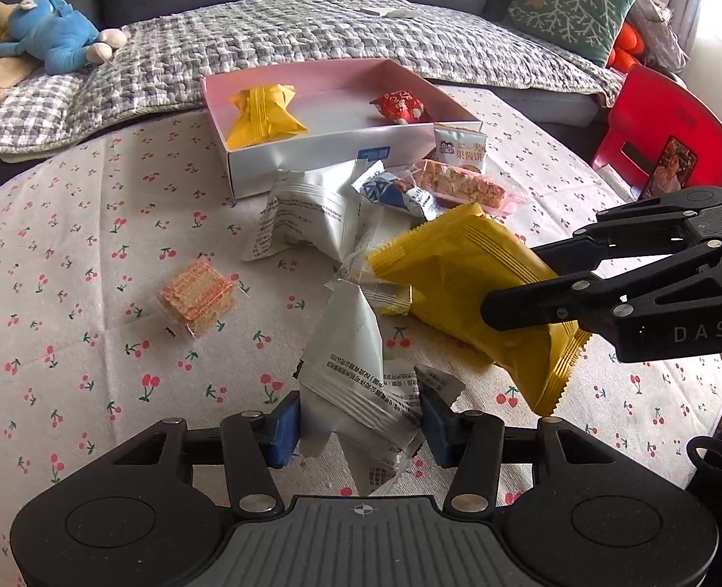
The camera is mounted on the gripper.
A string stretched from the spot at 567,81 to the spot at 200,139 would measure 75.5 centimeters.
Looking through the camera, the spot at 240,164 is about 25.6 centimeters away.
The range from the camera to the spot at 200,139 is 34.1 centimeters.
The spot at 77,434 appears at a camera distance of 15.8 centimeters.
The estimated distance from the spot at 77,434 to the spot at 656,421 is 41.0 centimeters.
